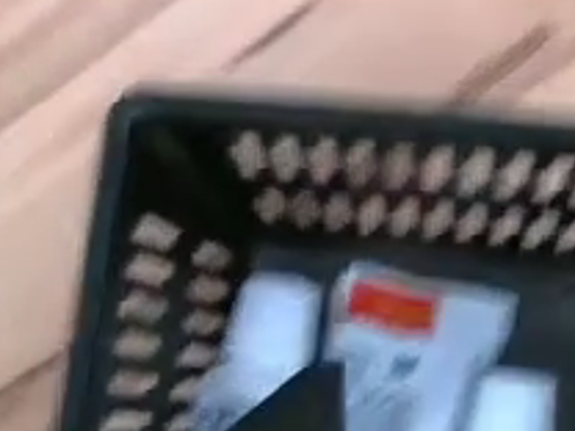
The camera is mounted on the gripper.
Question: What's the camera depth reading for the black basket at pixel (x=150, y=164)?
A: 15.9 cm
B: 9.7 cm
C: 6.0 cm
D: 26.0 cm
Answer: A

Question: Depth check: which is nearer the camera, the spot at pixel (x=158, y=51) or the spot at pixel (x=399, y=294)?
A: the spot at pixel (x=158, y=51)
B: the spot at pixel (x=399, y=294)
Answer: B

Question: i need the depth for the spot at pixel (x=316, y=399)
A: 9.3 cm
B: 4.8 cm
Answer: A

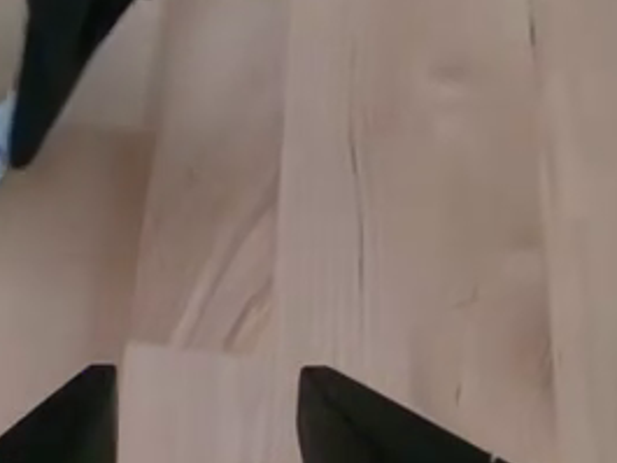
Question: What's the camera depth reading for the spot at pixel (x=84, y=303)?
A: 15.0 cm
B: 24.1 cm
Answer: B

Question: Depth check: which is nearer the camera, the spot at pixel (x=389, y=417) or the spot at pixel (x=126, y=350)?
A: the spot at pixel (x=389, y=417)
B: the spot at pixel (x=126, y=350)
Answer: A

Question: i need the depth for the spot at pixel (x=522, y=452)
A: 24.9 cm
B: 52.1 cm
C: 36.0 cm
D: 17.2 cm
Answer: A

